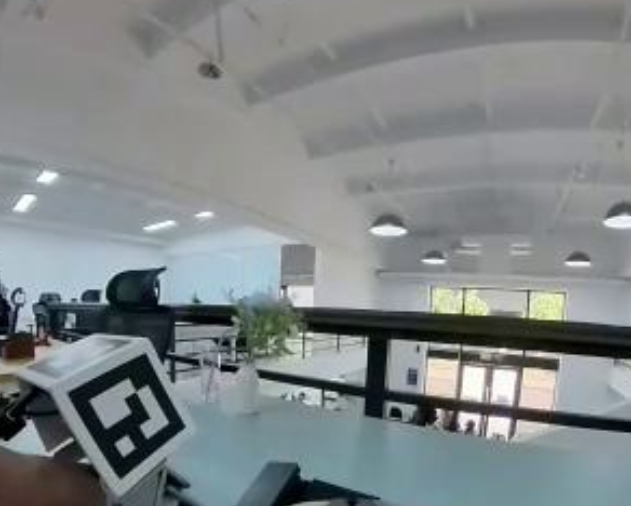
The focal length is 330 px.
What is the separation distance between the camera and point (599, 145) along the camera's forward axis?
3512 mm

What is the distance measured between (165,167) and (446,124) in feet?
11.867

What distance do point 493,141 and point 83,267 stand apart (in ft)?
22.722

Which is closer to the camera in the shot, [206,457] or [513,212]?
[206,457]

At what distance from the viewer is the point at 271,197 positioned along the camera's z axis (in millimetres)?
5227

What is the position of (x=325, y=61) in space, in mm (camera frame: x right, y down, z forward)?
(75, -2185, 3683)

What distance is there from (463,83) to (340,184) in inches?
118.78

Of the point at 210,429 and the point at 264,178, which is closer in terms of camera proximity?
the point at 210,429

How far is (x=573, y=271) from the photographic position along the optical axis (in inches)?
195.81

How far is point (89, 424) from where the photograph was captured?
12.6 cm

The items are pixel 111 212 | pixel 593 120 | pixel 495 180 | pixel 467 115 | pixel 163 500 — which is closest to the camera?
pixel 163 500

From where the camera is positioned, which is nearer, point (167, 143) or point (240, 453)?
point (240, 453)

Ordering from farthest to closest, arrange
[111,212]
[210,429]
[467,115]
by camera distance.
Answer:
[111,212] > [467,115] > [210,429]

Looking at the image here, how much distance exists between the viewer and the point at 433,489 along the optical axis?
37.8 centimetres

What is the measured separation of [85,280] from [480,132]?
677.1 cm

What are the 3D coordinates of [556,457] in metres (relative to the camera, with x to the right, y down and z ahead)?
(0.474, 0.373, 0.449)

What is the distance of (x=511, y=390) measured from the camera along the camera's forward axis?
564.5 cm

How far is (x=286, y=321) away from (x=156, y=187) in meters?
3.821

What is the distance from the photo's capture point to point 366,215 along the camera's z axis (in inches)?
272.60

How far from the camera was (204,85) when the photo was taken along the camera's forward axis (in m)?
3.873

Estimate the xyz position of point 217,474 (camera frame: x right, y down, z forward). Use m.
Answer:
(-0.166, 0.337, 0.427)

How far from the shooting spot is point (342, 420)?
0.692m

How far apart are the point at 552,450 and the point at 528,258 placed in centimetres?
604.5
